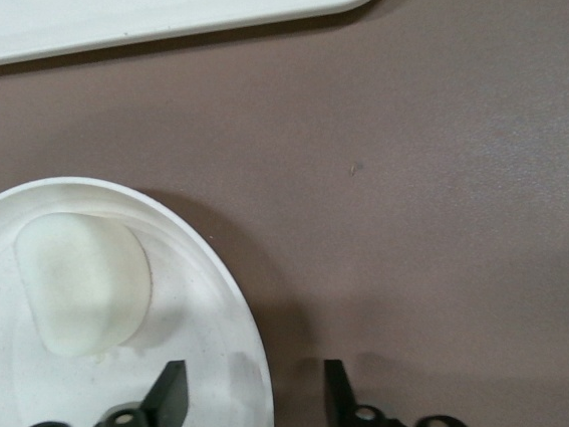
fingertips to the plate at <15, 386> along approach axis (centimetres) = 3.8
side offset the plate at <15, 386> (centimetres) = left: 12.9
